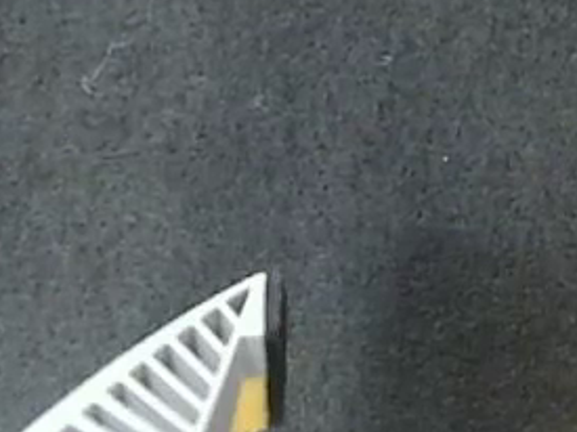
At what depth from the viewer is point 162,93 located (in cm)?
17.2

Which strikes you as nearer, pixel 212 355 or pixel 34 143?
pixel 212 355

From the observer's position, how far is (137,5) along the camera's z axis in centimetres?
17.5

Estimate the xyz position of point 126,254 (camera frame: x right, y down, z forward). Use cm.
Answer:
(-2.8, 0.7, 16.9)

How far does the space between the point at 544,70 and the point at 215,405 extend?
0.086 meters

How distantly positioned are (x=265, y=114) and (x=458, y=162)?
35 mm

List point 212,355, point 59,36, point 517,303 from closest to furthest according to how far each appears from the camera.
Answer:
point 212,355, point 517,303, point 59,36

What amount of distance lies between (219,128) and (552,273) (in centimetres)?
6.3

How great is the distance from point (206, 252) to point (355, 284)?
0.088ft

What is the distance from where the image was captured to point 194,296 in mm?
166

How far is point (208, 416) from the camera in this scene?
0.104m

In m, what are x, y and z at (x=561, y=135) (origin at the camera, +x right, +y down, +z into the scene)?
(0.046, -0.014, 0.156)

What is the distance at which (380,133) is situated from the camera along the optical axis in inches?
6.41

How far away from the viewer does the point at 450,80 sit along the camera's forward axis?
16.1cm

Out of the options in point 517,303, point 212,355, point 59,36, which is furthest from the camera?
point 59,36

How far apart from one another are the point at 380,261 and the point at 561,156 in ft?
0.115

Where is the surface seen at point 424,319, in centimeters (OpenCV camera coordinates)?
(2.3, 1.7, 15.7)

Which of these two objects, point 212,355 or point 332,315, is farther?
point 332,315

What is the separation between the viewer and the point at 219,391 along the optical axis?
108 millimetres

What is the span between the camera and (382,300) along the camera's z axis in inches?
6.27

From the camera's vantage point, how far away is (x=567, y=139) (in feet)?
0.512

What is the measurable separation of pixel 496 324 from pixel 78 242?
0.244 feet

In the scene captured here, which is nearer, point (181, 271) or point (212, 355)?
point (212, 355)
